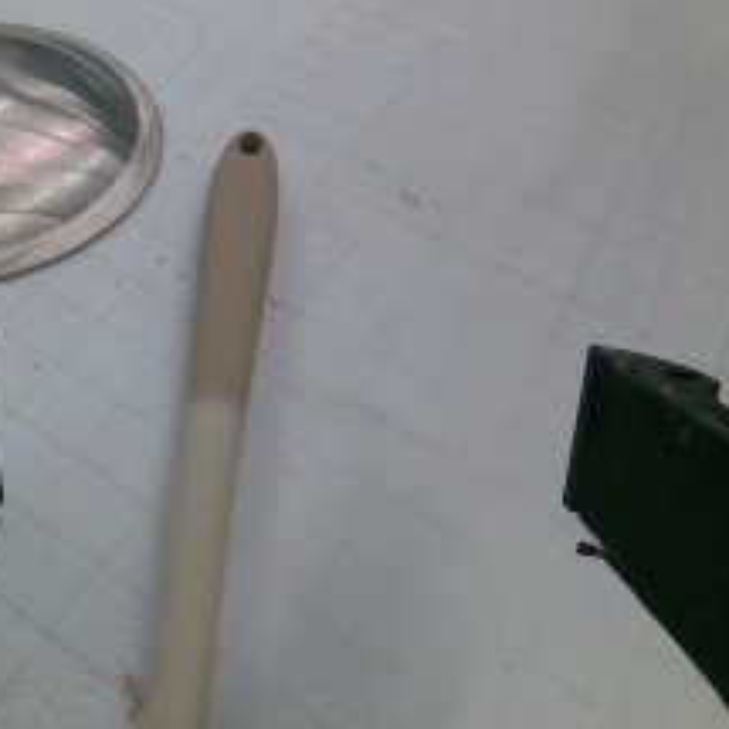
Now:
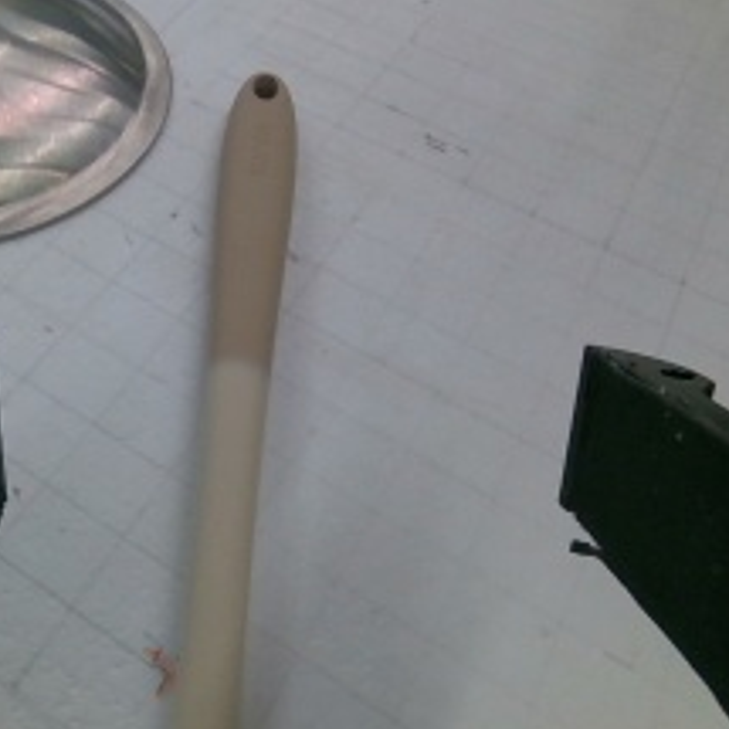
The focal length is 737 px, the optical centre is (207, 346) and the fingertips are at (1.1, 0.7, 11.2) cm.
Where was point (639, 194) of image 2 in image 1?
[603, 251]
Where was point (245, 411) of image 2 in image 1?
[221, 445]
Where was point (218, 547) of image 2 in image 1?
[191, 576]
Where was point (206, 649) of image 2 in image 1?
[176, 670]
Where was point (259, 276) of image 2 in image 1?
[238, 318]
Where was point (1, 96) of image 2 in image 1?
[1, 146]
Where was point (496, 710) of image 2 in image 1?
out of view
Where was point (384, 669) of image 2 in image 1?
[350, 700]
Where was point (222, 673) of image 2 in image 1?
[191, 693]
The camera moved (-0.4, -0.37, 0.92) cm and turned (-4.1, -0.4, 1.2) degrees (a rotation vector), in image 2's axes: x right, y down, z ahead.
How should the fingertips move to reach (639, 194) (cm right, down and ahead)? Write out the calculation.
In image 1: (603, 251)
Lens distortion: small
Corrected for the turn = (603, 251) rotated by (4.1, 0.4, -1.2) degrees = (612, 188)
Disparity in x = 612 − 639 = -27 px
Pixels from centre = 612 − 207 = 405 px
Depth = (focal length × move right − pixels from centre × move ahead) / disparity = (737 × (-0.4) − 405 × 0.92) / (-27) = (-294.8 − 372.6) / (-27) = -667.4 / (-27) = 24.7 cm
Right of the camera = (x − centre x) × depth / focal length = (639 − 207) × 24.7 / 737 = 14.5 cm
Down from the camera = (y − centre y) × depth / focal length = (194 − 346) × 24.7 / 737 = -5.1 cm
From the fingertips = (right, down, depth) − fingertips = (14.5, -5.1, 24.7) − (1.1, 0.7, 11.2) = (13.4, -5.8, 13.5) cm
Between the fingers? no
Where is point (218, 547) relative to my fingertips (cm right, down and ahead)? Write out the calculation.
In image 1: (191, 576)
Lens distortion: small
Corrected for the turn = (191, 576) rotated by (4.1, 0.4, -1.2) degrees = (201, 520)
Disparity in y = 520 − 547 = -27 px
Pixels from centre = 520 − 346 = 174 px
Depth = (focal length × move down − pixels from centre × move ahead) / disparity = (737 × (-0.37) − 174 × 0.92) / (-27) = (-272.69 − 160.08) / (-27) = -432.77 / (-27) = 16.0 cm
Right of the camera = (x − centre x) × depth / focal length = (218 − 207) × 16.0 / 737 = 0.2 cm
Down from the camera = (y − centre y) × depth / focal length = (547 − 346) × 16.0 / 737 = 4.4 cm
From the fingertips = (right, down, depth) − fingertips = (0.2, 4.4, 16.0) − (1.1, 0.7, 11.2) = (-0.9, 3.7, 4.8) cm
Between the fingers? no
